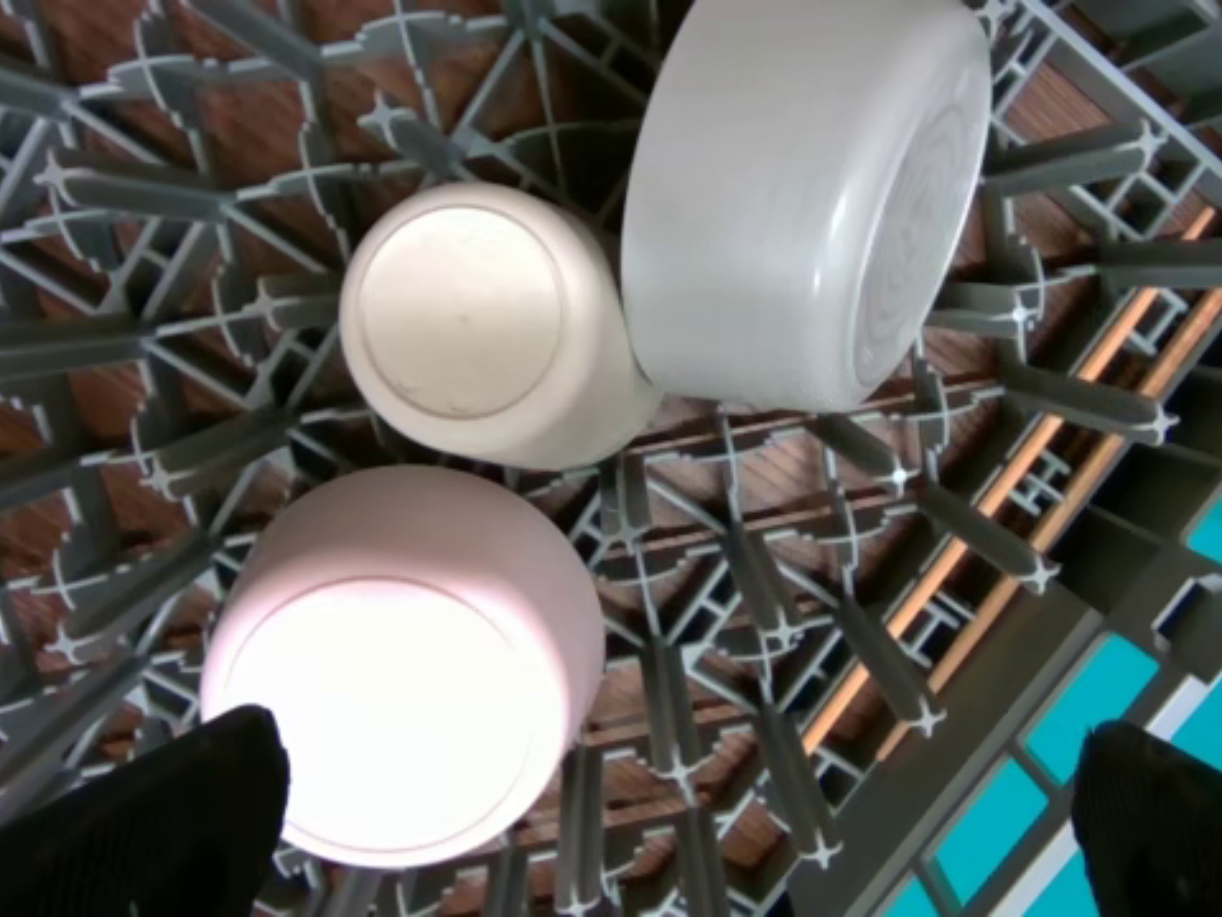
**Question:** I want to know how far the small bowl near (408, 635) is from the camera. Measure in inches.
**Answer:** 8.4 in

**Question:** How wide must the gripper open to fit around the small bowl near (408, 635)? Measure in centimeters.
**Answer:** 9.7 cm

